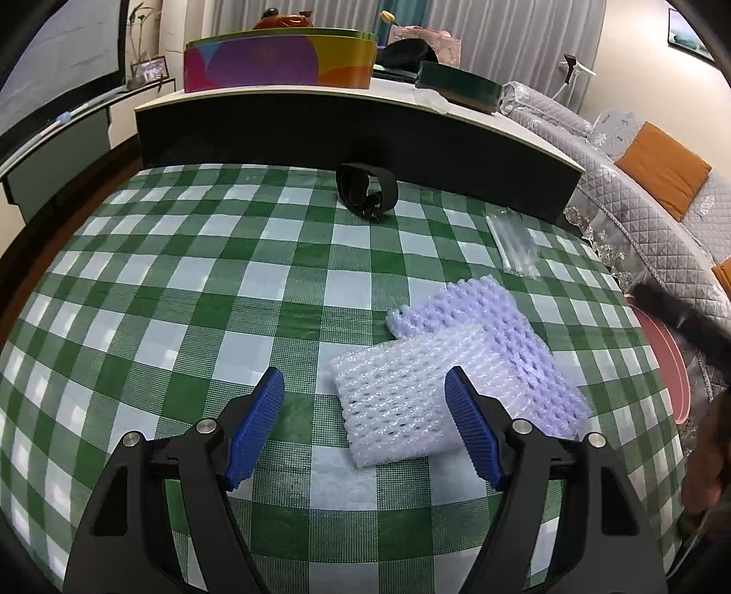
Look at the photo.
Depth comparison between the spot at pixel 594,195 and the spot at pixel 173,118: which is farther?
the spot at pixel 594,195
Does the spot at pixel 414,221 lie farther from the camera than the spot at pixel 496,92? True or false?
false
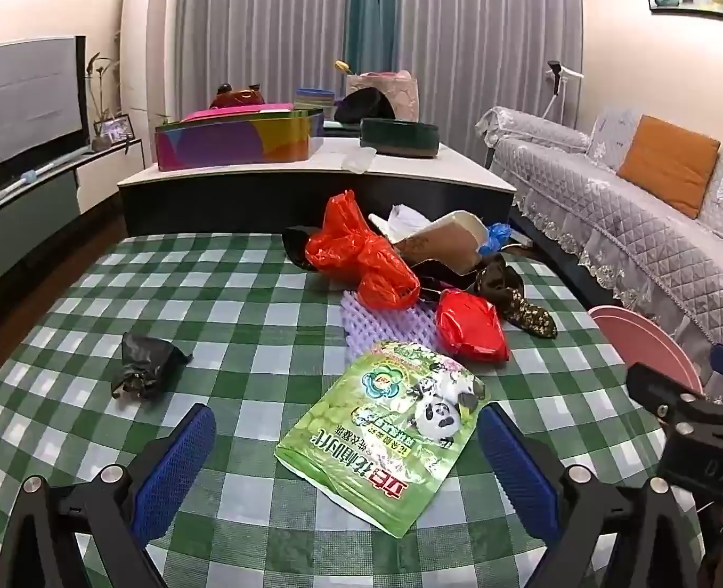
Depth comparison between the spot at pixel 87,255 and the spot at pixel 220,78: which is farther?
the spot at pixel 220,78
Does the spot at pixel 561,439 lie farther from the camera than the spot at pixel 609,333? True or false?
false
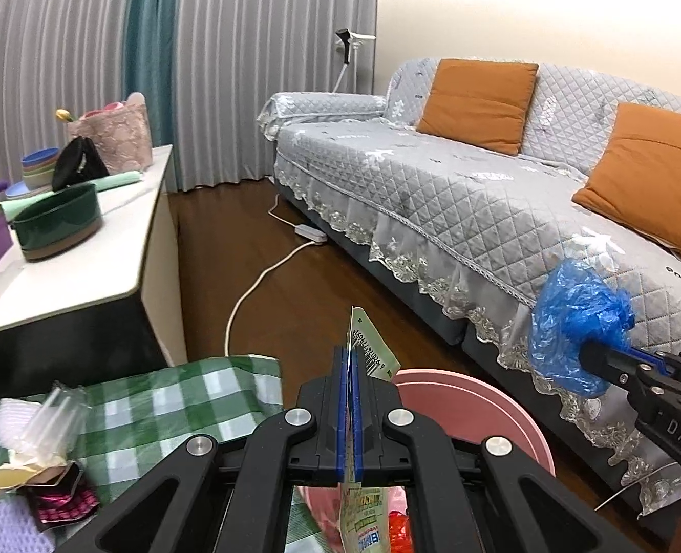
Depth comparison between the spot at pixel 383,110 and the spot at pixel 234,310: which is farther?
the spot at pixel 383,110
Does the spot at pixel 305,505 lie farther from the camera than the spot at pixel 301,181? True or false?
false
